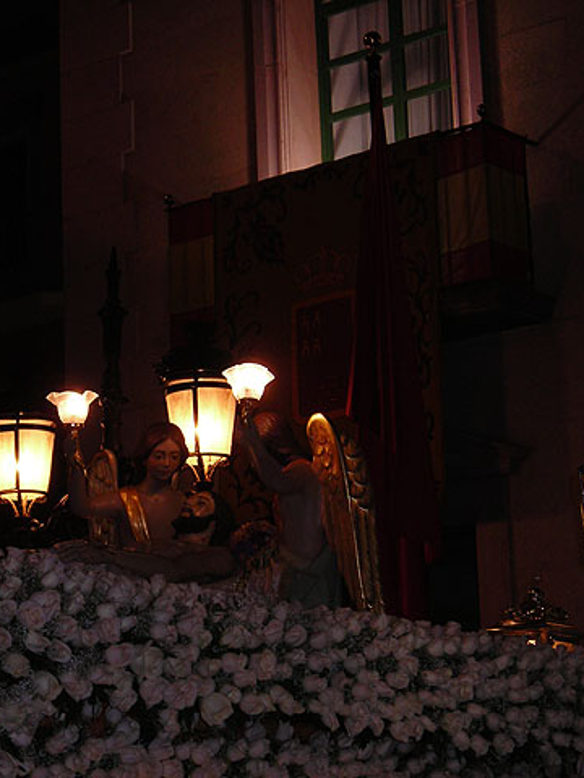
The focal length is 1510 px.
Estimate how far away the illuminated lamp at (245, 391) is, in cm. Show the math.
Opposite edges: (229, 366), (249, 417)
Physical span ≈ 26.5 cm
Apparent span = sqrt((249 - 229)^2 + (417 - 366)^2) = 55 px
Distance from the camera = focal length * physical span / apparent span = 1510 * 26.5 / 55 = 727.5 cm
